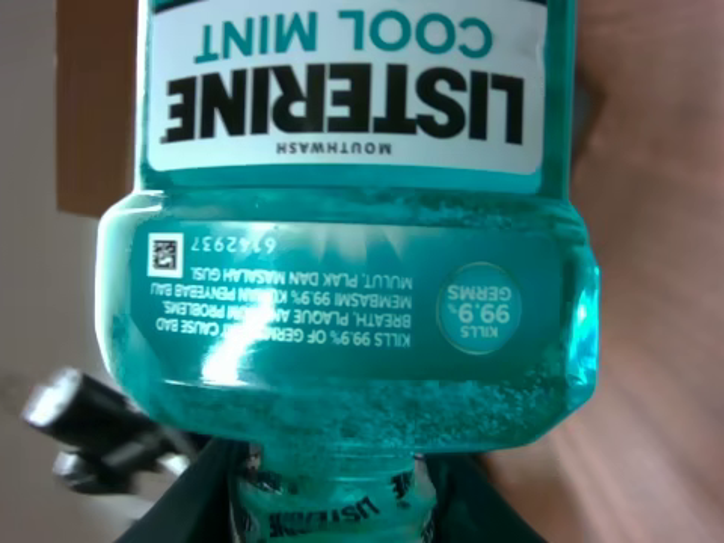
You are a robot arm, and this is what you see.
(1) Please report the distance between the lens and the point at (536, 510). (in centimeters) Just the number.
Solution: 45.9
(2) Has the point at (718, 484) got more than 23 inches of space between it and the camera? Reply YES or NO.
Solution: NO
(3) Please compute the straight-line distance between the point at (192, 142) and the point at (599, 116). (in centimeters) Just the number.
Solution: 53.0
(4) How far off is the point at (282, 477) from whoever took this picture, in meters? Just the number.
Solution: 0.067
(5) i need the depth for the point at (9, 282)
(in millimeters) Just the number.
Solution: 2344
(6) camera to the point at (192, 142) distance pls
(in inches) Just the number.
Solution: 2.7
